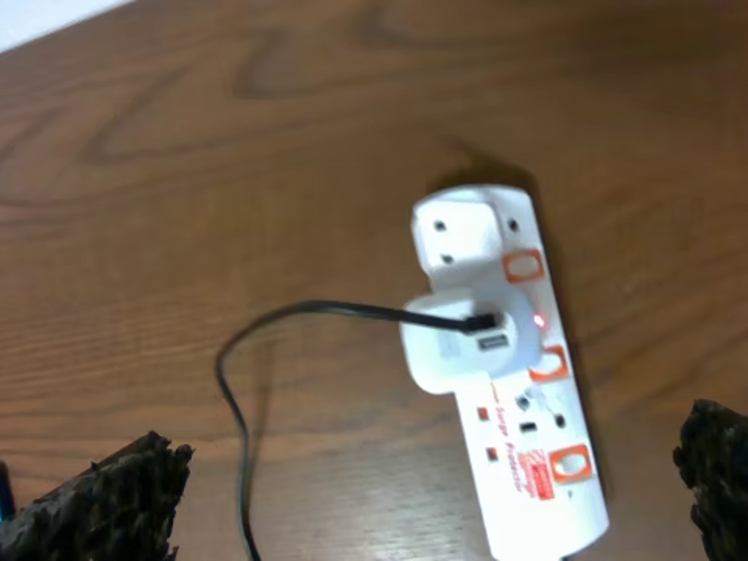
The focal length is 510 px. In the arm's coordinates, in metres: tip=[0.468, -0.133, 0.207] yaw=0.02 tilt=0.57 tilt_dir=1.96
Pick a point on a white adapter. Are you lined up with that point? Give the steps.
White adapter: pixel (504, 371)
Spot straight below the gripper: (481, 380)
Error right in the image ≈ 0.011 m
Error up in the image ≈ 0.005 m
Image right, in the arm's axes = (cos(yaw), sin(yaw)) = (cos(0.02), sin(0.02)) = (1.000, 0.020)
Image up, in the arm's axes = (-sin(yaw), cos(yaw)) = (-0.020, 1.000)
Move = error right * image right + error up * image up = 0.011 * (1.000, 0.020) + 0.005 * (-0.020, 1.000) = (0.011, 0.005) m
New position = tip + move = (0.468, -0.133) + (0.011, 0.005) = (0.479, -0.128) m
Distance to move = sqrt(0.011^2 + 0.005^2) = 0.012 m
Lined up (within 0.02 m)? 0.012 < 0.02, so yes
